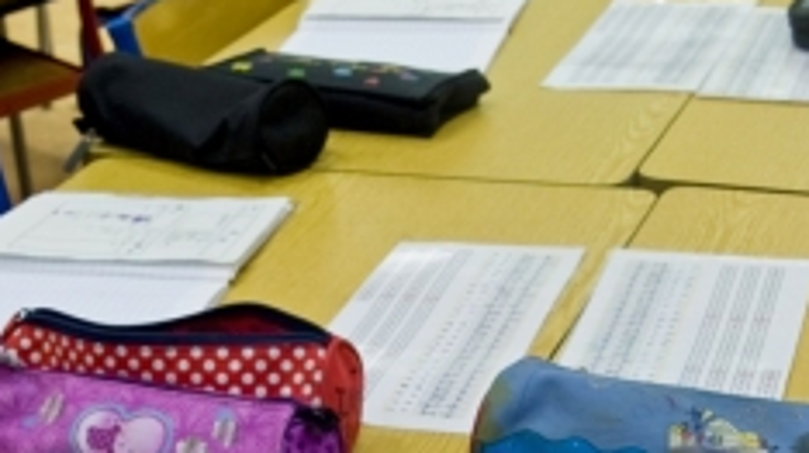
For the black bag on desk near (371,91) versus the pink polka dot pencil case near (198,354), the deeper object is the black bag on desk.
